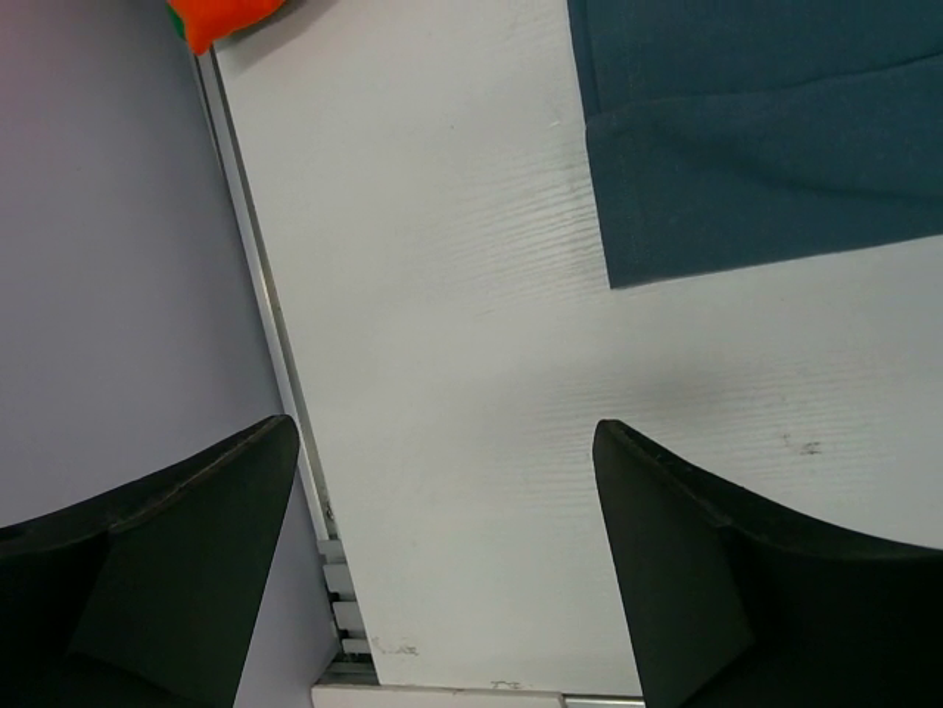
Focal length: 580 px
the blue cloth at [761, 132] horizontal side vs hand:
right
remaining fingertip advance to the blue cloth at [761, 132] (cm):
16.3
